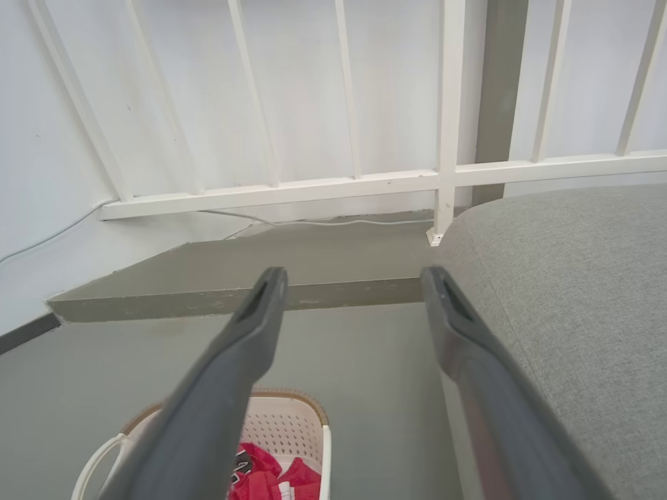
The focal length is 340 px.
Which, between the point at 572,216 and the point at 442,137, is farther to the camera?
the point at 442,137

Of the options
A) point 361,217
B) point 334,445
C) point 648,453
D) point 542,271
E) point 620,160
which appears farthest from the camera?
point 361,217

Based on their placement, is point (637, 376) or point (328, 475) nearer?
point (637, 376)

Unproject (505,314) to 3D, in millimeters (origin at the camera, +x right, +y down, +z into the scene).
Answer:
(157, 59, 306)

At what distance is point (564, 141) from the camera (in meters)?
0.814

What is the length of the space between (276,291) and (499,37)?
0.949 metres

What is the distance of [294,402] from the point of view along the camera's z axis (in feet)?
1.494

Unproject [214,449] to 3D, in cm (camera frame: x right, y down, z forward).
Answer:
(-2.2, 3.7, 6.3)

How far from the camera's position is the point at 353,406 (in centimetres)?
58.1

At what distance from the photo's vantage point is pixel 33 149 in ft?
2.415

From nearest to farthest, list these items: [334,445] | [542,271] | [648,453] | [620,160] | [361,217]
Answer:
1. [648,453]
2. [542,271]
3. [334,445]
4. [620,160]
5. [361,217]

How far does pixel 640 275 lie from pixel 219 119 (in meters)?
0.985

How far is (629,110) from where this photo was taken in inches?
26.72

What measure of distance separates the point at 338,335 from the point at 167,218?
609 millimetres

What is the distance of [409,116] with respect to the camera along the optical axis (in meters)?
0.926

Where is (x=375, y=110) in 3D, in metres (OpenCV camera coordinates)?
(0.116, -0.382, 0.925)

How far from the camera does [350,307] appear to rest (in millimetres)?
795

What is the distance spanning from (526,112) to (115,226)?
1105 millimetres

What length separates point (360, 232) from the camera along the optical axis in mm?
944

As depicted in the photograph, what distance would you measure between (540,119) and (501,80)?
0.184 m

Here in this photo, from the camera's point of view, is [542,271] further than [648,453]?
Yes

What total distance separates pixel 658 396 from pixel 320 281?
62.6cm

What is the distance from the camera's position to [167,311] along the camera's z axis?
33.30 inches
